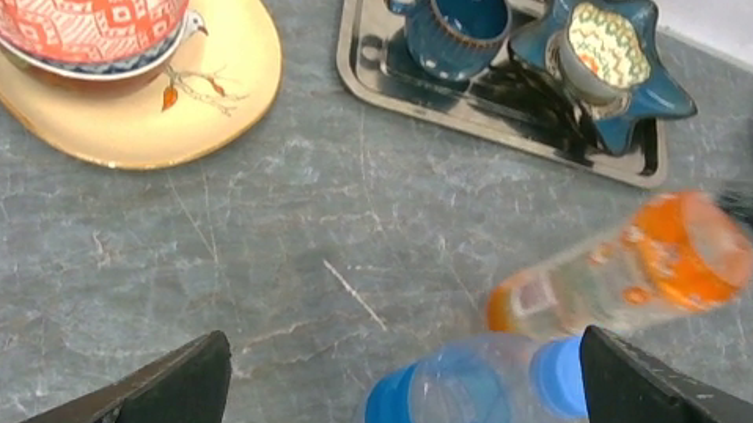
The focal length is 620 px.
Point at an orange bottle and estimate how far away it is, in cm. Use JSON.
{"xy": [679, 258], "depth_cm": 29.9}
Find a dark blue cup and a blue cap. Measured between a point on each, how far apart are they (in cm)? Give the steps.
Dark blue cup: pixel (456, 30), depth ≈ 48.5 cm
Blue cap: pixel (557, 376), depth ≈ 23.7 cm
Gap across the image ≈ 23.1 cm
Depth gap = 48.5 - 23.7 = 24.8 cm
Total distance = sqrt(gap across the image^2 + depth gap^2) = sqrt(23.1^2 + 24.8^2) = 33.9 cm
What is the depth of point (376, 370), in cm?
44.1
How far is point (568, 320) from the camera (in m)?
0.38
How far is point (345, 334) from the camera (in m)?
0.44
